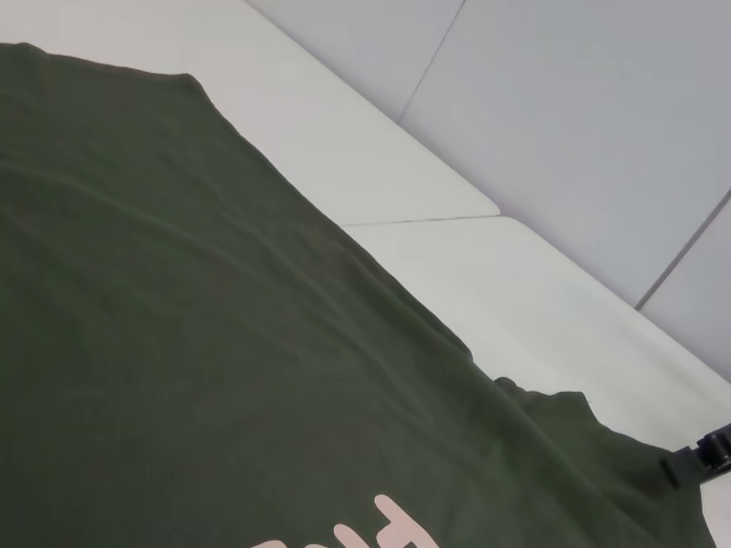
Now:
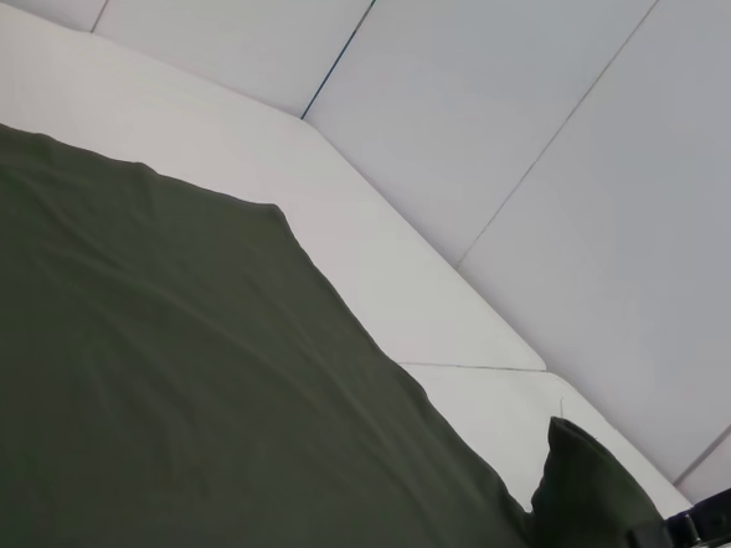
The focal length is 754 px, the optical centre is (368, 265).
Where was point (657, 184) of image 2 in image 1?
[596, 0]
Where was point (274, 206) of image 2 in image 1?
[188, 75]
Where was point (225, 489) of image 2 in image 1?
[157, 376]
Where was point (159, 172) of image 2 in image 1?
[48, 51]
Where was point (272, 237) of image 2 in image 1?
[188, 109]
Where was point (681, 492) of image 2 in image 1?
[646, 317]
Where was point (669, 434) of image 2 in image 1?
[627, 260]
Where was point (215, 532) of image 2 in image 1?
[149, 421]
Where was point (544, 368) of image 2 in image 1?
[497, 213]
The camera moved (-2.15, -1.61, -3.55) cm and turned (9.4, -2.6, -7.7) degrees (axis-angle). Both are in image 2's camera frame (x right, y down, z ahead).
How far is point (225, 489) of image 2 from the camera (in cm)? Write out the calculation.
Same point in image 1: (157, 376)
Lens distortion: small
With the camera's turn undone = (157, 376) rotated by (-9.4, 2.6, 7.7) degrees = (165, 476)
Parallax in x = 165 - 225 = -60 px
Pixels from centre = 165 - 368 = -203 px
Depth = (focal length * move right - pixels from centre * move ahead) / parallax = (754 * (-2.15) - (-203) * (-3.55)) / (-60) = (-1621.1 - 720.65) / (-60) = -2341.75 / (-60) = 39.0 cm
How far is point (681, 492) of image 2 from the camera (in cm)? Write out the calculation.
Same point in image 1: (646, 317)
Lens distortion: small
With the camera's turn undone = (646, 317) rotated by (-9.4, 2.6, 7.7) degrees = (676, 487)
Parallax in x = 676 - 681 = -5 px, too small to triangulate
Depth by eye: about 80.2 cm
